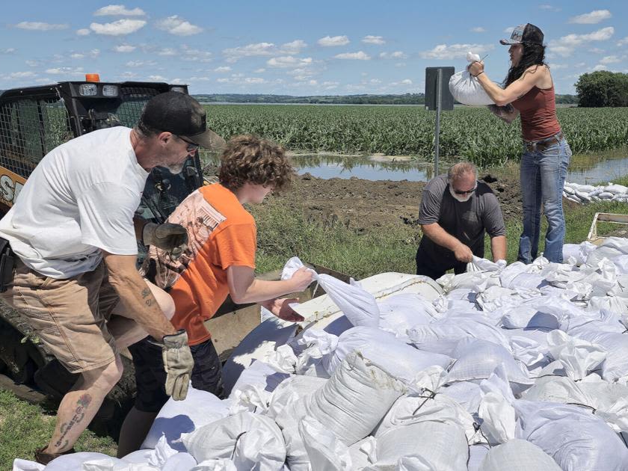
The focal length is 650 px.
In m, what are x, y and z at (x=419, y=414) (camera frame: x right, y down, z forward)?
(0.39, 0.66, 2.37)

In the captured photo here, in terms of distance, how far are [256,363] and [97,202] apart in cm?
120

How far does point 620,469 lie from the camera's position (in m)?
2.11

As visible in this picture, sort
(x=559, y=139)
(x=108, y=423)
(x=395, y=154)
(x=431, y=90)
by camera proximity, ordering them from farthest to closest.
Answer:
(x=395, y=154) → (x=431, y=90) → (x=559, y=139) → (x=108, y=423)

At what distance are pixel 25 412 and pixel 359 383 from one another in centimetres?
234

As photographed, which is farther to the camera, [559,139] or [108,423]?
[559,139]

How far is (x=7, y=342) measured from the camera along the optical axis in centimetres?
405

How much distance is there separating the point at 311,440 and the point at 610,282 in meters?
2.48

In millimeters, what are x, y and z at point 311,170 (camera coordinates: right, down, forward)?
(-76, -1937, 19335)

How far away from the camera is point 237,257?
2.69 metres

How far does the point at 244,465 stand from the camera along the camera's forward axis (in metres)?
2.13

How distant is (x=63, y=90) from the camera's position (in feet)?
13.3

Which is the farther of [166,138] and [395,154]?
[395,154]

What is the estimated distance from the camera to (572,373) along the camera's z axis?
2700 millimetres

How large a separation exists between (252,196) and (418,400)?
1101 mm

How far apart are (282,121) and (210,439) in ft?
99.0

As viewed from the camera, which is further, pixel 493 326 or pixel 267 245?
pixel 267 245

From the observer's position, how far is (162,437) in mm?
2481

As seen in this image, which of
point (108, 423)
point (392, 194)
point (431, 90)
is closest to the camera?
point (108, 423)

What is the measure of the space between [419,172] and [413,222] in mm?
9374

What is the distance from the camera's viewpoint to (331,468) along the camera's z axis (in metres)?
2.09

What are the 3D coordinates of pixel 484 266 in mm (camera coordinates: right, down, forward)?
(1180, 215, 4450)

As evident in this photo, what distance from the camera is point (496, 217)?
503cm
